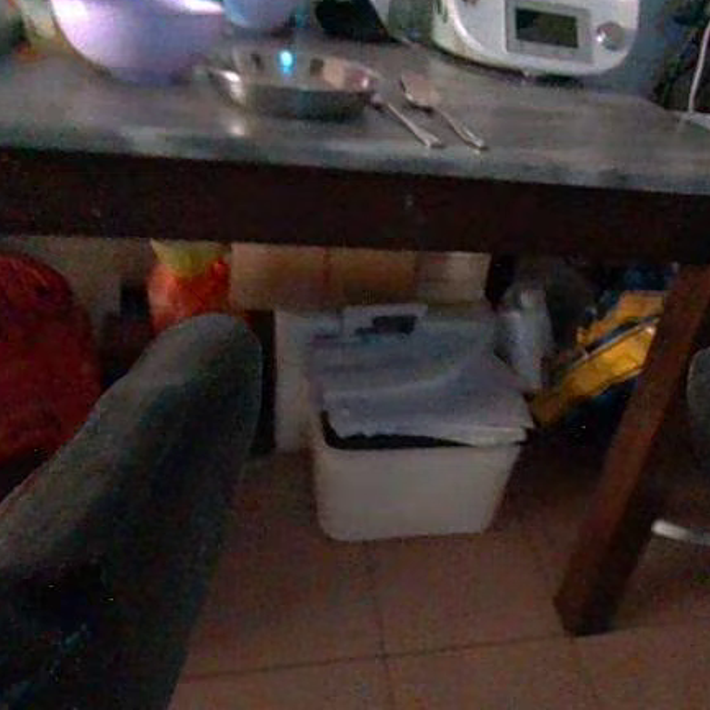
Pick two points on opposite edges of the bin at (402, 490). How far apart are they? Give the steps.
Actual size: about 30.8 cm
Opposite edges: (314, 482), (500, 499)
Size in the image = sqrt((500 - 314)^2 + (499 - 482)^2) = 187 px
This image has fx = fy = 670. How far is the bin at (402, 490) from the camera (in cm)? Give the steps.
Depth = focal length * actual size / size in the image = 670 * 30.8 / 187 = 110.4 cm
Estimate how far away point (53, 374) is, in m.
0.730
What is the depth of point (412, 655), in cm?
93.6
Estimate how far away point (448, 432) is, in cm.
99.5
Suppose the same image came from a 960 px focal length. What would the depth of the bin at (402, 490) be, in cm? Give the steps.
Depth = focal length * actual size / size in the image = 960 * 30.8 / 187 = 158.1 cm
